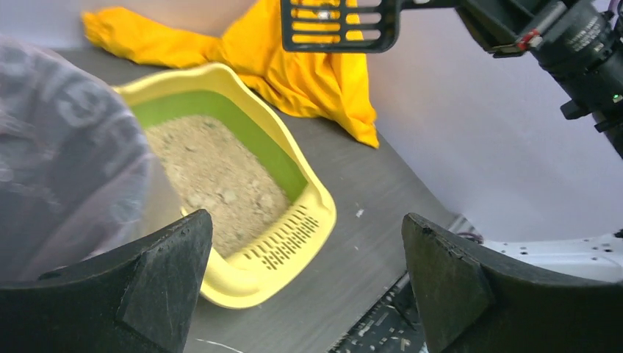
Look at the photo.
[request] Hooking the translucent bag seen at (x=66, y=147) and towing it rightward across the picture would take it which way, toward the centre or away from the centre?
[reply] Toward the centre
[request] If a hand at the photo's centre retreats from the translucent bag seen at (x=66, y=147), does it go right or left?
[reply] Right
